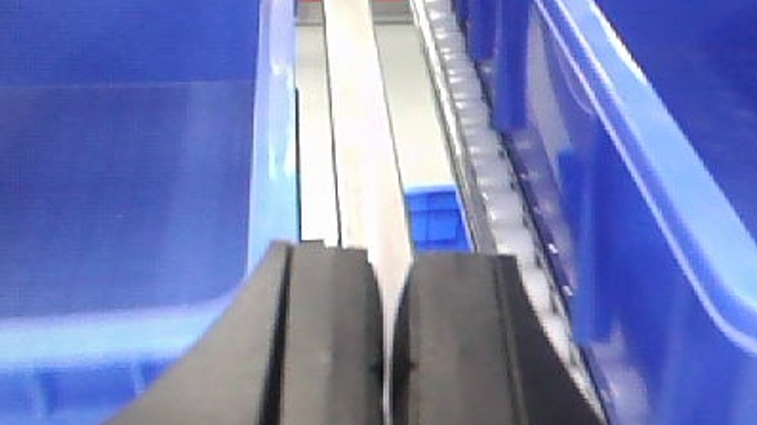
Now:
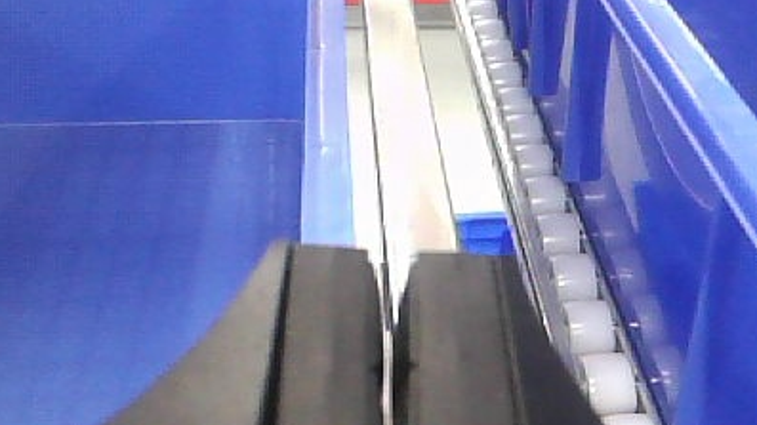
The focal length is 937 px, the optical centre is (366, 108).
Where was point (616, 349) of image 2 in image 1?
[535, 264]
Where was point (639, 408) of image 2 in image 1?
[552, 309]
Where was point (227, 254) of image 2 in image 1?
[197, 195]
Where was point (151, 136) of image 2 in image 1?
[127, 97]
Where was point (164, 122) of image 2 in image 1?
[139, 86]
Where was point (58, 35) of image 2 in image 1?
[41, 5]
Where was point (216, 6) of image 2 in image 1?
out of view
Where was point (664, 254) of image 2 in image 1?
[572, 180]
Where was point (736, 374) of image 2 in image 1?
[617, 262]
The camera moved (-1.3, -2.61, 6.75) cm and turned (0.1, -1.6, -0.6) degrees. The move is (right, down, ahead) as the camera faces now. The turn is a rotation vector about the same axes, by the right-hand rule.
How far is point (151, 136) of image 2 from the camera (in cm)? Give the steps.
Same point in image 1: (127, 97)
Lens distortion: small
Without the rotation = (127, 97) rotated by (-0.1, 1.6, 0.6) degrees = (155, 96)
Disparity in y = 96 - 136 = -40 px
Pixels from centre = 96 - 108 = -12 px
Depth = (focal length × move down - pixels from centre × move ahead) / disparity = (937 × (-2.61) - (-12) × 6.75) / (-40) = (-2445.57 - (-81)) / (-40) = -2364.57 / (-40) = 59.1 cm
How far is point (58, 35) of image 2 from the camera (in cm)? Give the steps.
Same point in image 1: (41, 5)
Lens distortion: small
Without the rotation = (41, 5) rotated by (-0.1, 1.6, 0.6) degrees = (71, 4)
Disparity in y = 4 - 35 = -31 px
Pixels from centre = 4 - 108 = -104 px
Depth = (focal length × move down - pixels from centre × move ahead) / disparity = (937 × (-2.61) - (-104) × 6.75) / (-31) = (-2445.57 - (-702)) / (-31) = -1743.57 / (-31) = 56.2 cm
